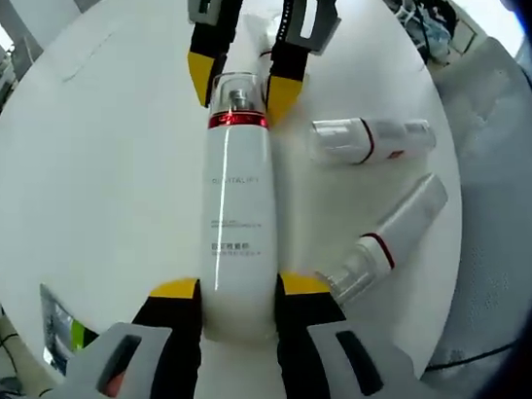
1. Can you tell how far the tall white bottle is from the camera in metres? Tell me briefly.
The depth is 0.099 metres.
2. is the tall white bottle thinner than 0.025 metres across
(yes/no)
no
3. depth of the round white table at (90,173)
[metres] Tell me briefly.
Looks like 0.159 metres.
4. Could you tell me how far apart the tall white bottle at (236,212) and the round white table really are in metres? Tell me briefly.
That's roughly 0.154 metres.
